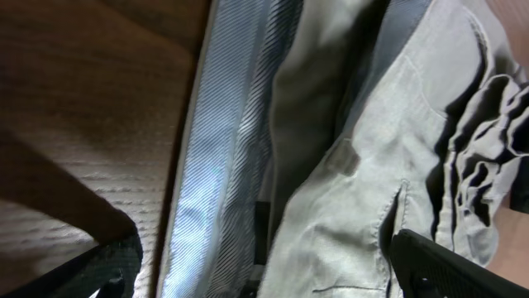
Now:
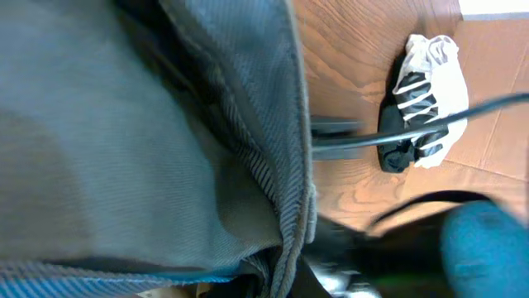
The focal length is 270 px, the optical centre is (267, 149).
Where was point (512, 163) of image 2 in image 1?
out of view
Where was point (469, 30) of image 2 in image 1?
out of view
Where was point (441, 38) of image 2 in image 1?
out of view
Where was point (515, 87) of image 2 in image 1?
out of view
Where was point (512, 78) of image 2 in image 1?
out of view
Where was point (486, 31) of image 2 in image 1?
out of view
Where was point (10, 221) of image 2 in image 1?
out of view
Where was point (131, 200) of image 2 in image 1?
out of view
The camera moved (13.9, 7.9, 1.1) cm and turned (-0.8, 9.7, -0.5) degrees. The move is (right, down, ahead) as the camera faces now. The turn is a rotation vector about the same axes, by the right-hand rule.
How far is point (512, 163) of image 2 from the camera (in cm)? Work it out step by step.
Same point in image 1: out of view, so can't triangulate
Depth ≈ 71.3 cm
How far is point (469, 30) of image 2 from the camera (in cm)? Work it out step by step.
Same point in image 1: out of view, so can't triangulate
Depth ≈ 78.9 cm
